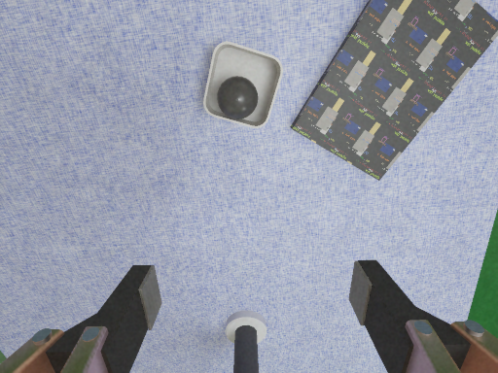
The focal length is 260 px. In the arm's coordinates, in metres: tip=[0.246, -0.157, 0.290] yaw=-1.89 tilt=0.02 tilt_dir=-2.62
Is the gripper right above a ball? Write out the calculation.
Ball: pixel (237, 97)
Spot straight below the gripper: (247, 135)
Gap right in the image ≈ -0.011 m
Gap up in the image ≈ 0.062 m
Image right, in the arm's axes = (cos(yaw), sin(yaw)) = (cos(-1.89), sin(-1.89)) = (-0.314, -0.949)
Image up, in the arm's axes = (-sin(yaw), cos(yaw)) = (0.949, -0.314)
Move = gap right × image right + gap up × image up = -0.011 × (-0.314, -0.949) + 0.062 × (0.949, -0.314) = (0.062, -0.009) m
Goal = tip + move = (0.246, -0.157) + (0.062, -0.009) = (0.308, -0.166) m
Length of the move = √(0.062² + (-0.009)²) = 0.063 m
Lined up (within 0.02 m)? 0.063 ≥ 0.02, so no
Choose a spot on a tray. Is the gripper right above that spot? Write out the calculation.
Tray: pixel (249, 69)
Spot straight below the gripper: (247, 135)
Gap right in the image ≈ 0.006 m
Gap up in the image ≈ 0.096 m
Image right, in the arm's axes = (cos(yaw), sin(yaw)) = (cos(-1.89), sin(-1.89)) = (-0.314, -0.949)
Image up, in the arm's axes = (-sin(yaw), cos(yaw)) = (0.949, -0.314)
Move = gap right × image right + gap up × image up = 0.006 × (-0.314, -0.949) + 0.096 × (0.949, -0.314) = (0.089, -0.036) m
Goal = tip + move = (0.246, -0.157) + (0.089, -0.036) = (0.335, -0.193) m
Length of the move = √(0.089² + (-0.036)²) = 0.096 m
Lined up (within 0.02 m)? 0.096 ≥ 0.02, so no
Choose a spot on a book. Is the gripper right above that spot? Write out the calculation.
Book: pixel (393, 78)
Spot straight below the gripper: (247, 135)
Gap right in the image ≈ 0.207 m
Gap up in the image ≈ 0.078 m
Image right, in the arm's axes = (cos(yaw), sin(yaw)) = (cos(-1.89), sin(-1.89)) = (-0.314, -0.949)
Image up, in the arm's axes = (-sin(yaw), cos(yaw)) = (0.949, -0.314)
Move = gap right × image right + gap up × image up = 0.207 × (-0.314, -0.949) + 0.078 × (0.949, -0.314) = (0.009, -0.221) m
Goal = tip + move = (0.246, -0.157) + (0.009, -0.221) = (0.255, -0.378) m
Length of the move = √(0.009² + (-0.221)²) = 0.221 m
Lined up (within 0.02 m)? 0.221 ≥ 0.02, so no
